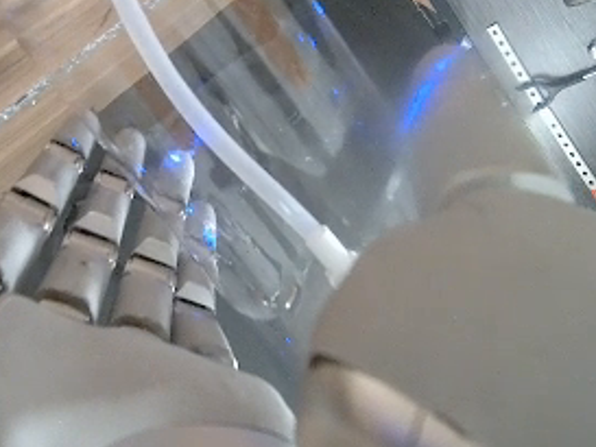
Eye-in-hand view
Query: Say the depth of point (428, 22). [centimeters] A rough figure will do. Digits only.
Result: 102
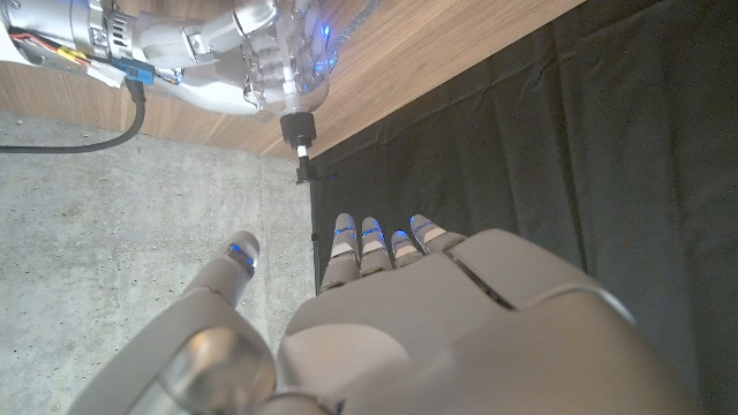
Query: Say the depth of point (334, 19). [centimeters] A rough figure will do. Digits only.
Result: 38
